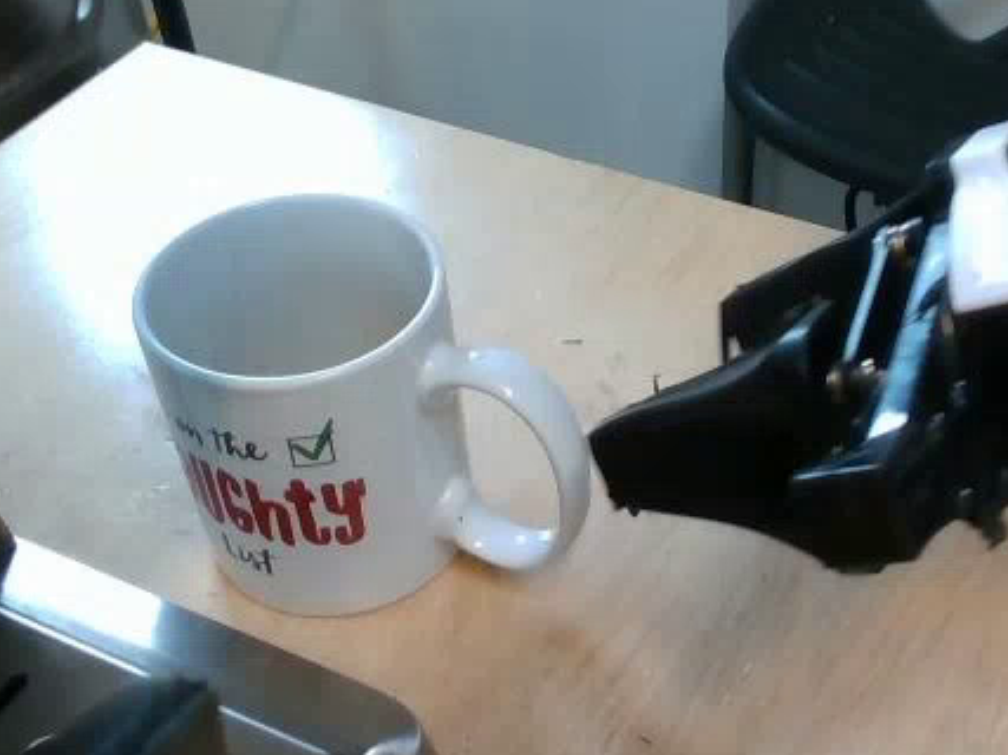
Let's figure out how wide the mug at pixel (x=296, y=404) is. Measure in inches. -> Approximately 3.5 inches.
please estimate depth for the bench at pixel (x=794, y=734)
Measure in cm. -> Approximately 38.5 centimetres.
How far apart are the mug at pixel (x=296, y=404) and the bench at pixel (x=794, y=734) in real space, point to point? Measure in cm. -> Approximately 15.8 centimetres.
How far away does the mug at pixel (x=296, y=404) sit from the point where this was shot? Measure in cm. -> Approximately 35.1 centimetres.
